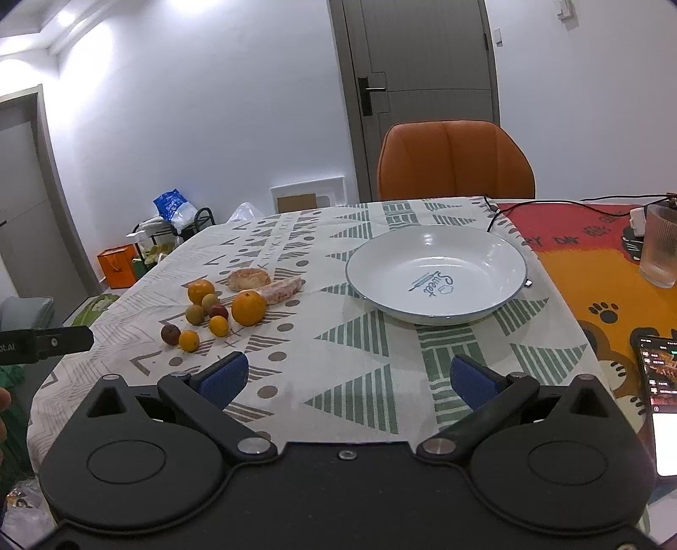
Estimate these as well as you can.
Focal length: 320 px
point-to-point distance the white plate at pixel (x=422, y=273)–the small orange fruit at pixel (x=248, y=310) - 213 millimeters.
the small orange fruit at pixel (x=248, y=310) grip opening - 41 millimeters.
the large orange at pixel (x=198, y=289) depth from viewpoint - 396 millimeters.
